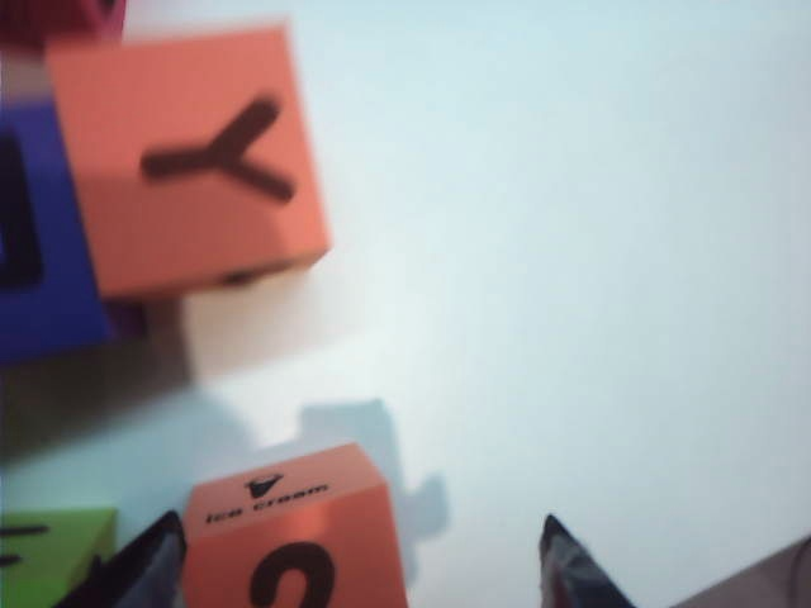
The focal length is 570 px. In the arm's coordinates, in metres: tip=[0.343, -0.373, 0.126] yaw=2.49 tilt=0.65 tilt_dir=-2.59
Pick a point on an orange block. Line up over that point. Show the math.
Orange block: at (193, 167)
Spot straight below the gripper: (326, 476)
Offset right in the picture ≈ -0.032 m
Offset up in the picture ≈ 0.067 m
Picture right, in the arm's axes = (cos(yaw), sin(yaw)) = (cos(2.49), sin(2.49)) = (-0.795, 0.606)
Picture up, in the arm's axes = (-sin(yaw), cos(yaw)) = (-0.606, -0.795)
Move = offset right × picture right + offset up × picture up = -0.032 × (-0.795, 0.606) + 0.067 × (-0.606, -0.795) = (-0.015, -0.073) m
Goal = tip + move = (0.343, -0.373) + (-0.015, -0.073) = (0.328, -0.446) m
Distance to move = √((-0.015)² + (-0.073)²) = 0.075 m
Lined up before the move (within 0.02 m)? 0.075 ≥ 0.02, so no
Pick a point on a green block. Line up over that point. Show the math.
Green block: at (57, 556)
Spot straight below the gripper: (326, 476)
Offset right in the picture ≈ -0.059 m
Offset up in the picture ≈ -0.018 m
Picture right, in the arm's axes = (cos(yaw), sin(yaw)) = (cos(2.49), sin(2.49)) = (-0.795, 0.606)
Picture up, in the arm's axes = (-sin(yaw), cos(yaw)) = (-0.606, -0.795)
Move = offset right × picture right + offset up × picture up = -0.059 × (-0.795, 0.606) + (-0.018) × (-0.606, -0.795) = (0.058, -0.021) m
Goal = tip + move = (0.343, -0.373) + (0.058, -0.021) = (0.401, -0.394) m
Distance to move = √(0.058² + (-0.021)²) = 0.062 m
Lined up before the move (within 0.02 m)? 0.062 ≥ 0.02, so no
